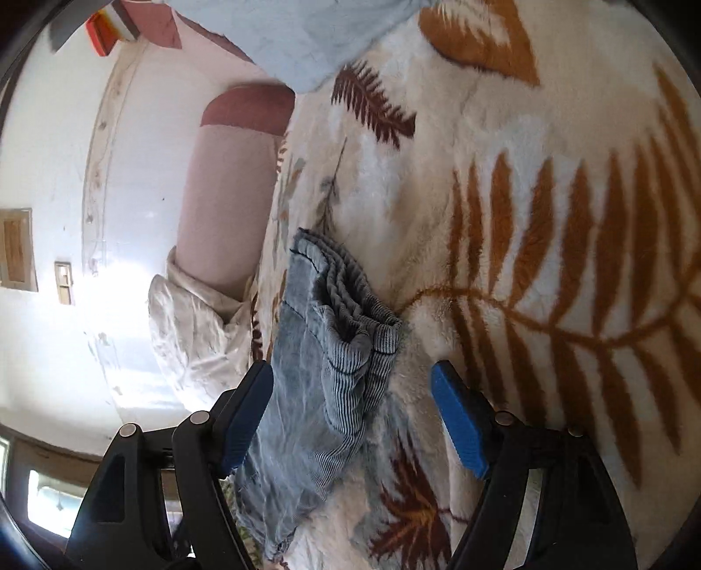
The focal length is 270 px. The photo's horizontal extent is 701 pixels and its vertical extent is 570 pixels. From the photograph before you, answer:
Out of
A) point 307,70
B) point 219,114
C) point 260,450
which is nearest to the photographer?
point 307,70

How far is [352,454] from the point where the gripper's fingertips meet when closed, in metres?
0.079

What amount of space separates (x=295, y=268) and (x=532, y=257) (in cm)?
19.0

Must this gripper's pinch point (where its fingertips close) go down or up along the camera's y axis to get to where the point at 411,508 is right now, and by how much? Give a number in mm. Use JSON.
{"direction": "down", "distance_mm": 85}

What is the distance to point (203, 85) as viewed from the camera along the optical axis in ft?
1.717

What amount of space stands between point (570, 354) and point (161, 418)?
1.492 metres

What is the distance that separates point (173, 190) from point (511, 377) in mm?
884

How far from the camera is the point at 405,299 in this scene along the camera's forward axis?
0.140 m

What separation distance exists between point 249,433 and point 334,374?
6.0 centimetres

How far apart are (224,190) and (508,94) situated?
0.520m

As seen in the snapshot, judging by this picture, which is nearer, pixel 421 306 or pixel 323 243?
pixel 421 306

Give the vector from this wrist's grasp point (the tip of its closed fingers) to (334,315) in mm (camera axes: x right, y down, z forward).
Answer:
(-9, -23, 21)

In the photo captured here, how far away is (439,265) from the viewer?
0.399ft

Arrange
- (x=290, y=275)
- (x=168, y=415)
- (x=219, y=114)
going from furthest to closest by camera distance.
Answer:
(x=168, y=415) > (x=219, y=114) > (x=290, y=275)

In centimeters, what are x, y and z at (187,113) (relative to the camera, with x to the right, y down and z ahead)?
(-46.8, -52.1, 54.9)

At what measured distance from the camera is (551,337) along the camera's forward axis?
0.231 feet

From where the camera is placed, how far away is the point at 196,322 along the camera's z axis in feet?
1.709

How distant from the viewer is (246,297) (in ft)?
1.800

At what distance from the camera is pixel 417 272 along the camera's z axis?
13.4cm

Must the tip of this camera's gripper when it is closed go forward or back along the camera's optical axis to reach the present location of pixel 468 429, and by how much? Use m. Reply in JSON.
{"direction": "back", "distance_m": 0.060}

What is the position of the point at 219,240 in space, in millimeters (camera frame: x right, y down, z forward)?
(-267, -107, 507)

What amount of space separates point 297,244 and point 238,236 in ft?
1.111

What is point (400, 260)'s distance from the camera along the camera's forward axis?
0.147m

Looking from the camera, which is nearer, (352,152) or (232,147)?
(352,152)

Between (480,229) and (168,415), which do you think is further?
(168,415)

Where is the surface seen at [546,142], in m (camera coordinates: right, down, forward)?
(0.076, -0.058, 0.070)

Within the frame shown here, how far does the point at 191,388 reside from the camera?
0.541 m
